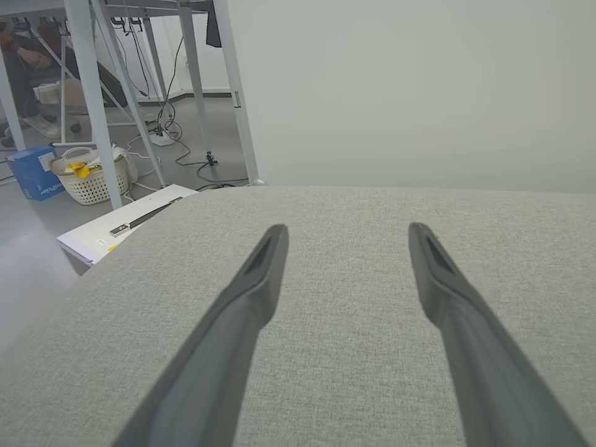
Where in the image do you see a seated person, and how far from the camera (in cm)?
[33, 59], 212.9 cm

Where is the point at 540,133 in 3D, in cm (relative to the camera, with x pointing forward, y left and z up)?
(47.0, -42.2, 15.7)

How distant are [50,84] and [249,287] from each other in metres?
2.939

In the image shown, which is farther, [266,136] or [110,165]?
[110,165]

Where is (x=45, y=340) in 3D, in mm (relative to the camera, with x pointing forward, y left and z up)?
(271, 210, -97)

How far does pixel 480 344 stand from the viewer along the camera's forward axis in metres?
0.063

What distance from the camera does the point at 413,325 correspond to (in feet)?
0.721

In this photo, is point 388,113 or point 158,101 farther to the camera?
point 158,101

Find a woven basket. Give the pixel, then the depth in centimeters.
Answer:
[90,177], 125.3 centimeters

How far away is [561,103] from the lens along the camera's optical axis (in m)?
0.438

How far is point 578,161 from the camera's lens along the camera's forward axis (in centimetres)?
48.0

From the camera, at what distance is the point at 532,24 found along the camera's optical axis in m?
0.392

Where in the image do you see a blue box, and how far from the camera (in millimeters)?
(33,172), 1352 millimeters

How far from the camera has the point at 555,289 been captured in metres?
0.223

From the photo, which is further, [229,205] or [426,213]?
[229,205]

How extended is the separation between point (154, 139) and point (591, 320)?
6.937ft

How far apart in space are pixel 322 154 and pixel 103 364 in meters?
0.441

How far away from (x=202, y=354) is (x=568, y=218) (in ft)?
1.292

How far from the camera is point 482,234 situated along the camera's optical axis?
290 millimetres

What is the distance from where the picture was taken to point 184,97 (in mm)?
2901
